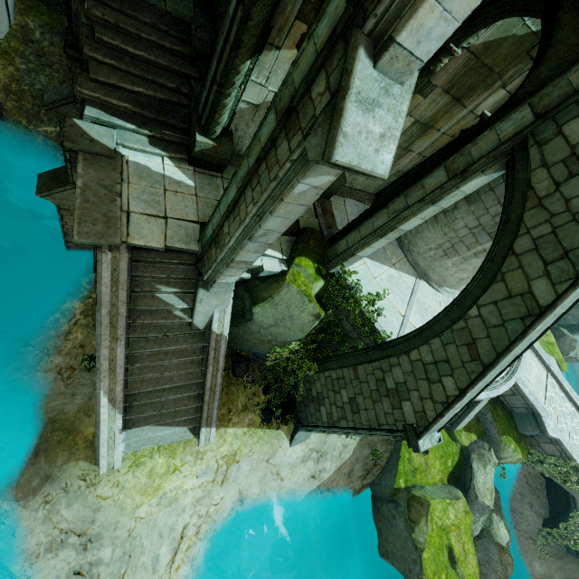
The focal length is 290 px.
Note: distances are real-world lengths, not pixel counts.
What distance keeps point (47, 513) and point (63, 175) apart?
8716 millimetres

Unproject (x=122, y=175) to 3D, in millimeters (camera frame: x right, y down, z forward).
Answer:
(-3986, -2712, 6914)

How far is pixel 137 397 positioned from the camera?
770cm

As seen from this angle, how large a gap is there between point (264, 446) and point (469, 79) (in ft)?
41.9

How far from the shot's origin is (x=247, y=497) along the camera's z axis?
10414 mm

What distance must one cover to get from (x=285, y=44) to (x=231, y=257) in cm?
467

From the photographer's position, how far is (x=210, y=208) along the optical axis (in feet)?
25.8

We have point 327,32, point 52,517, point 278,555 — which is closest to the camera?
point 327,32

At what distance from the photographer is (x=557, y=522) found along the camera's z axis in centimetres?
1619

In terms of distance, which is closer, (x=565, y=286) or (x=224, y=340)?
(x=565, y=286)

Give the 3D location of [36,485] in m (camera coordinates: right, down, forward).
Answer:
(-6.53, 5.06, 7.48)

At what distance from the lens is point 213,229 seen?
20.8 feet

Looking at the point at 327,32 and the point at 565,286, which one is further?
the point at 565,286

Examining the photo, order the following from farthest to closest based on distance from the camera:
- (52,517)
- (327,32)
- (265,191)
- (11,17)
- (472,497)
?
(472,497), (52,517), (11,17), (265,191), (327,32)

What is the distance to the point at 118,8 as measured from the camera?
712cm

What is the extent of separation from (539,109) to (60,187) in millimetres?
10386

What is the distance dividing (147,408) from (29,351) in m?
4.49

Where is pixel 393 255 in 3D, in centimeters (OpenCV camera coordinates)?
(419, -136, 1161)

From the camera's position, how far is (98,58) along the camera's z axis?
683 centimetres

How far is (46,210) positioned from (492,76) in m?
15.1

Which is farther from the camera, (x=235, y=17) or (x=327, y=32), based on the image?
(x=235, y=17)

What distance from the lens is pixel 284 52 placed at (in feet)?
20.6

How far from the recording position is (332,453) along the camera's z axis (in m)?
11.9
